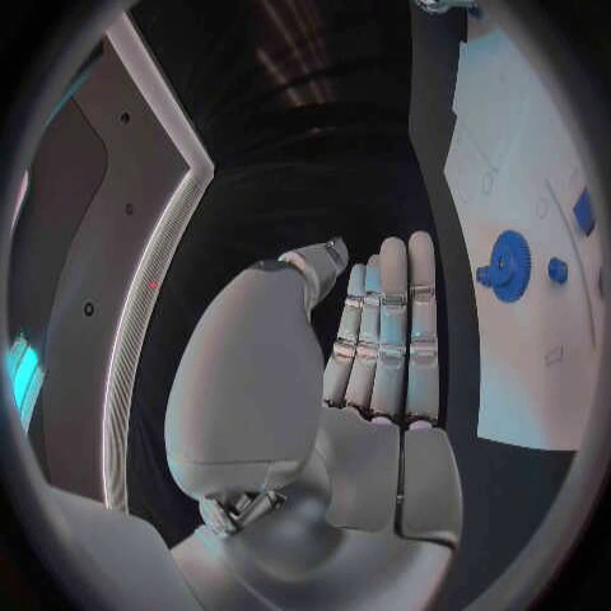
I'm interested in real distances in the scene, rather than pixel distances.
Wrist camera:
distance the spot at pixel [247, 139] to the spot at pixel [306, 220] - 82.2 cm.
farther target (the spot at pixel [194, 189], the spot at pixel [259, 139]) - The spot at pixel [194, 189].
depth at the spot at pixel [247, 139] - 97.5 cm.
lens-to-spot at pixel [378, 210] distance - 61.1 cm.
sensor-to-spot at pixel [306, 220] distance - 71.5 cm.
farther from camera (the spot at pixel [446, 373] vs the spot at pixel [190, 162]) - The spot at pixel [190, 162].
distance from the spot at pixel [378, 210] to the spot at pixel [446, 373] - 52.6 cm.
